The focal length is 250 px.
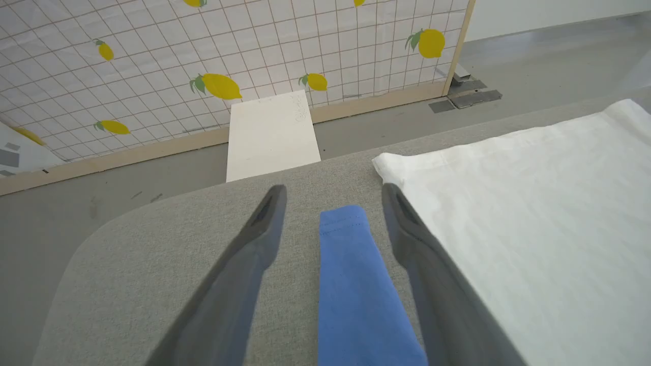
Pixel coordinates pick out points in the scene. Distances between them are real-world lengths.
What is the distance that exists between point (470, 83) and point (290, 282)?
3.250 feet

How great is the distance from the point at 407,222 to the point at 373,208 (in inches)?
6.04

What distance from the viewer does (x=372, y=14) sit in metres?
0.601

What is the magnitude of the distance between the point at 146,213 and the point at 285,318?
0.212m

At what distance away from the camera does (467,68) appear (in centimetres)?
95.1

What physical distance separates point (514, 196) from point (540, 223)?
0.030m

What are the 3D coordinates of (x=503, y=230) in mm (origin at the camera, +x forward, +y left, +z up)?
(207, -151, -47)

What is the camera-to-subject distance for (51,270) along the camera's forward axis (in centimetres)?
65.4

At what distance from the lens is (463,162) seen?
259 millimetres

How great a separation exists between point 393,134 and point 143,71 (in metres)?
0.708

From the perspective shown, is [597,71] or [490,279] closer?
[490,279]

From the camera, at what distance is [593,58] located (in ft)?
2.989

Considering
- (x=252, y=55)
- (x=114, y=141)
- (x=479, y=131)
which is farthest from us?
(x=114, y=141)

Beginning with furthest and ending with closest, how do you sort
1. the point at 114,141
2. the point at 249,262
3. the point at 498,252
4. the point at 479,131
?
the point at 114,141
the point at 479,131
the point at 498,252
the point at 249,262

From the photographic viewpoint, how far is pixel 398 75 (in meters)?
0.758

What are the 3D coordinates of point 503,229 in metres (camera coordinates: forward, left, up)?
(0.207, -0.152, -0.047)

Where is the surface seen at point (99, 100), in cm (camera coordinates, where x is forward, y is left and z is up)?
(63.0, 59.0, 19.3)

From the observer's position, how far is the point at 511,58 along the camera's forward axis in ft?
3.174

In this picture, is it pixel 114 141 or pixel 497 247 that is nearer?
pixel 497 247

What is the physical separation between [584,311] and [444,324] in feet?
0.640

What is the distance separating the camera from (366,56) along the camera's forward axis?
68.6 centimetres

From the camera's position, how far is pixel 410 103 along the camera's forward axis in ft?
2.830
